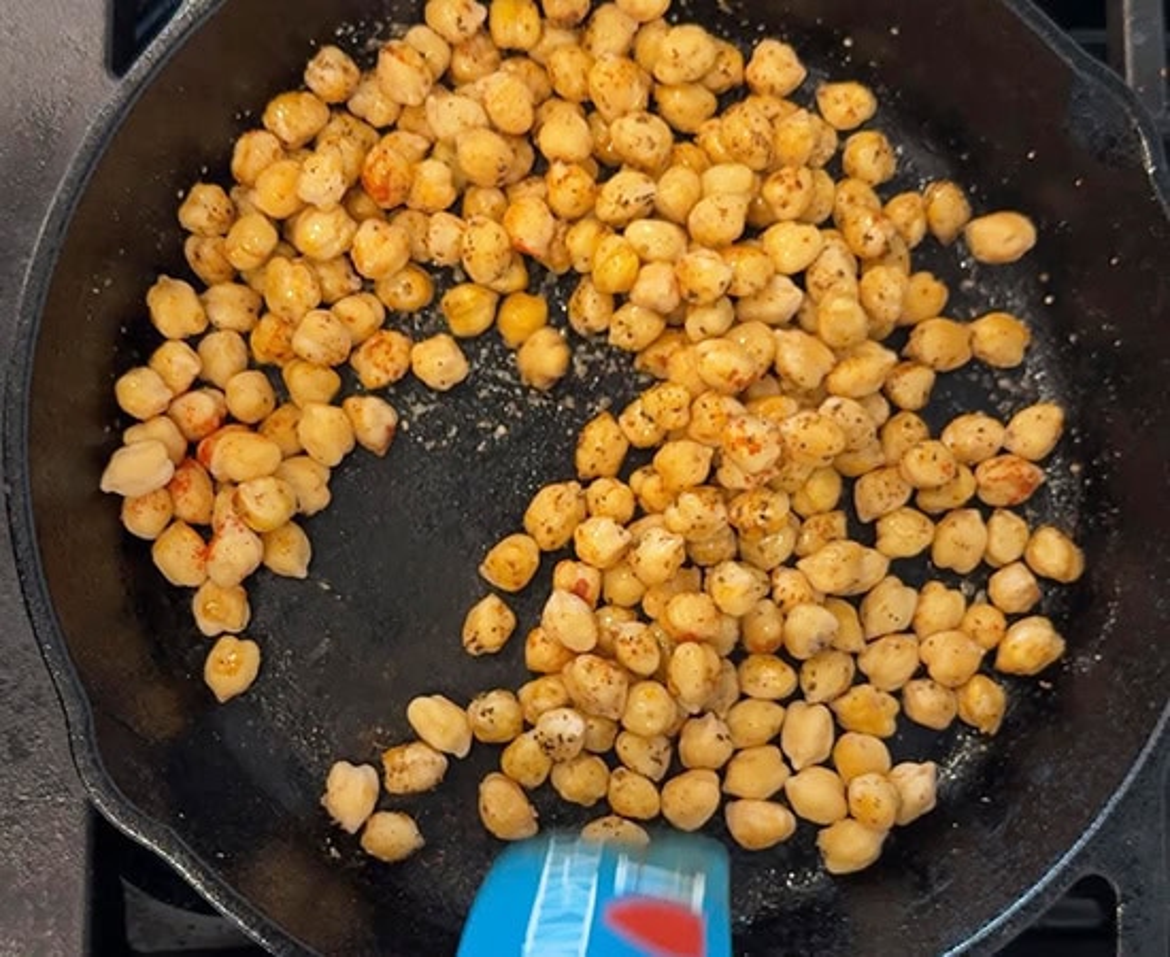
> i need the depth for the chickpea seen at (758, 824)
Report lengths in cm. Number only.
45.4
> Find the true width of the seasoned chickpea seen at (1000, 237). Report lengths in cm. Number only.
1.0
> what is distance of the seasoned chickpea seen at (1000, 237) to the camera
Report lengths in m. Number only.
0.468
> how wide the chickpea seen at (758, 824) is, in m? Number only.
0.010
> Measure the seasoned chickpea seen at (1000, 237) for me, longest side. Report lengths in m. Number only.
0.014
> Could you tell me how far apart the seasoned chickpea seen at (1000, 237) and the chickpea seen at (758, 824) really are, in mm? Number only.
126
